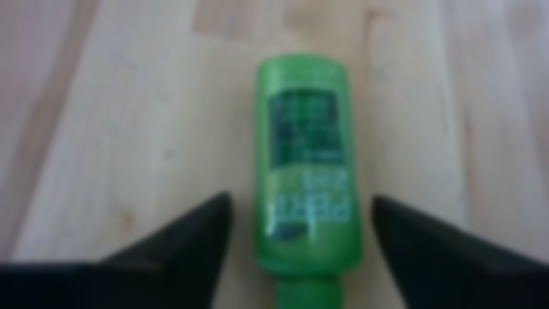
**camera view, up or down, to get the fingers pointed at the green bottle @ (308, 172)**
up

